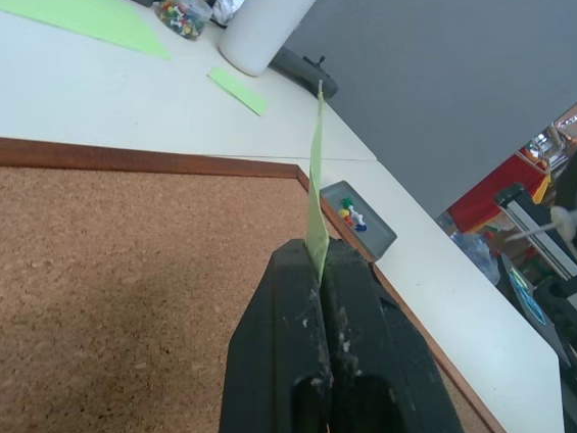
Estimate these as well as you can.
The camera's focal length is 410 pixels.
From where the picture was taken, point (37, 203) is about 7 in away.
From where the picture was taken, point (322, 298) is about 3 in away.
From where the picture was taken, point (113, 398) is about 6 in away.
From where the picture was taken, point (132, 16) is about 17 in away.
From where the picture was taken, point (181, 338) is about 7 in away.
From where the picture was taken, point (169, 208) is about 9 in away.
